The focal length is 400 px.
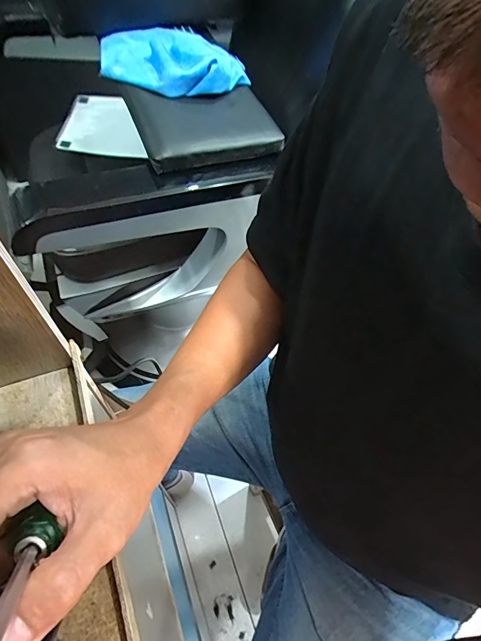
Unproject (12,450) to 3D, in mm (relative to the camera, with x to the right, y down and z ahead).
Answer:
(-113, 64, 199)

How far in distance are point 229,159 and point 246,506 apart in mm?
879

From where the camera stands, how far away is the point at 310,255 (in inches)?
13.43

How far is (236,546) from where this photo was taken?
1040 millimetres

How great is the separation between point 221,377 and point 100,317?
0.660 meters

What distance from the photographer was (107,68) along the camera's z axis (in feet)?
2.257

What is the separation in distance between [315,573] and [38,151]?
3.143 feet

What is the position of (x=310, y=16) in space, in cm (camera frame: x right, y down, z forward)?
(13.0, -56.7, 74.8)

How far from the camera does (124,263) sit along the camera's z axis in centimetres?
81.4

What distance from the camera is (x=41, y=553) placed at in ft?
0.624

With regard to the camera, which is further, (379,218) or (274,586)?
(274,586)

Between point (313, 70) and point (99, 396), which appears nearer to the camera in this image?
point (99, 396)

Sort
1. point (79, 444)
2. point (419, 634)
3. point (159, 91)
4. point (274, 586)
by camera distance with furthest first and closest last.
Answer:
point (274, 586) → point (159, 91) → point (419, 634) → point (79, 444)

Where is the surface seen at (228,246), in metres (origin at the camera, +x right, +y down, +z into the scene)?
(-0.022, -0.140, 0.763)

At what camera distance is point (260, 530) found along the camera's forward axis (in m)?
1.064

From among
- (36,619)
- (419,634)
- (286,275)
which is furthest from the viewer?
(419,634)

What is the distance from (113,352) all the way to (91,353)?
66mm

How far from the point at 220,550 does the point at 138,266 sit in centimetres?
74.5

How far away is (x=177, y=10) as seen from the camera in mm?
816

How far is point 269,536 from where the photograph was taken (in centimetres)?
106.0

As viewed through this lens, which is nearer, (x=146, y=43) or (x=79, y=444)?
(x=79, y=444)

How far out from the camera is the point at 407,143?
0.773 feet

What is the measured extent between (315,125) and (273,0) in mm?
621
